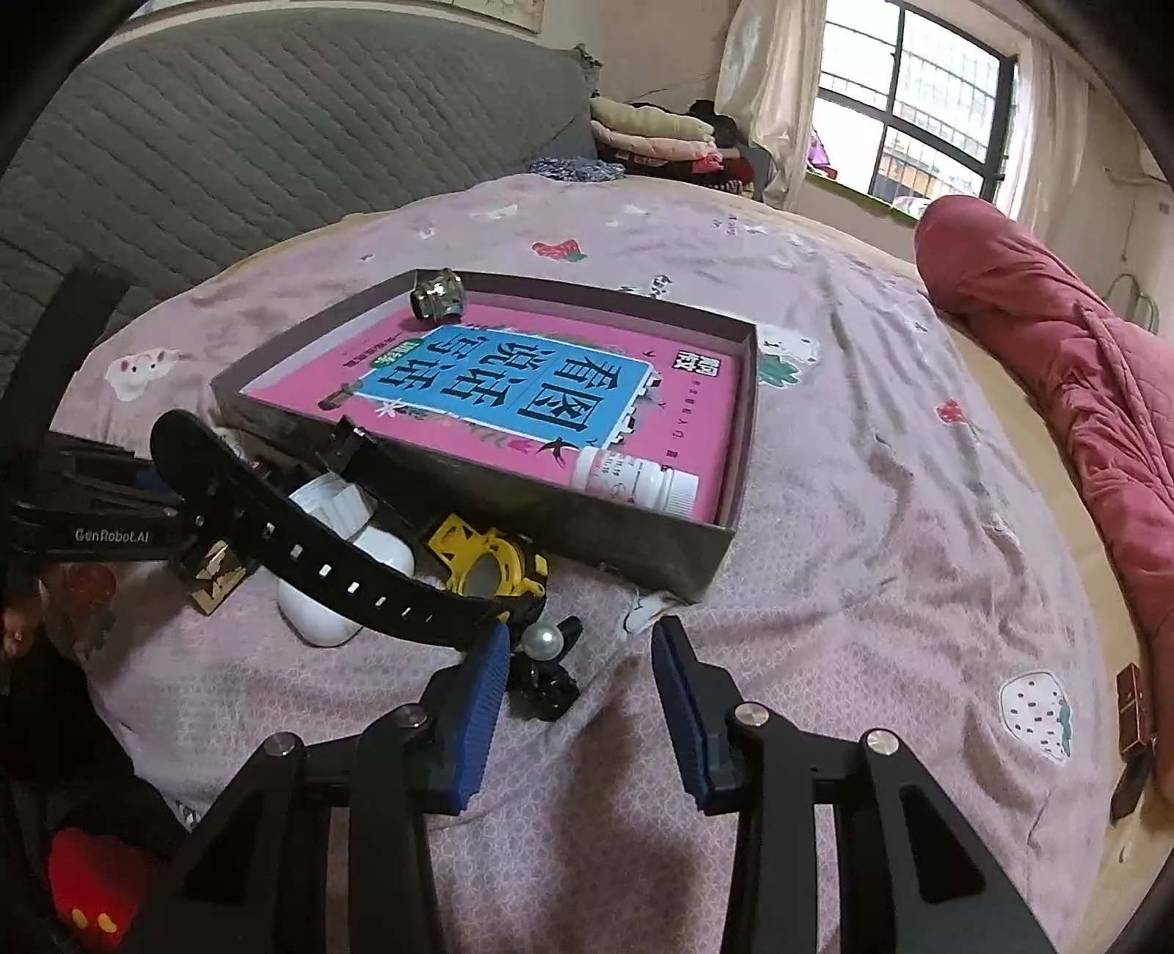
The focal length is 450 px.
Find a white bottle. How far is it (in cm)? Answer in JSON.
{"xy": [613, 475], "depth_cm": 16.3}
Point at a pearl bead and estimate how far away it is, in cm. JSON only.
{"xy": [540, 637], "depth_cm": 14.1}
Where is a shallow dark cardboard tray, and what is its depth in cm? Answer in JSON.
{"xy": [658, 551], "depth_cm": 15.6}
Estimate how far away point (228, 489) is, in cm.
6.6
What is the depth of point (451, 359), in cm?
27.6
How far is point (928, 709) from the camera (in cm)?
12.7
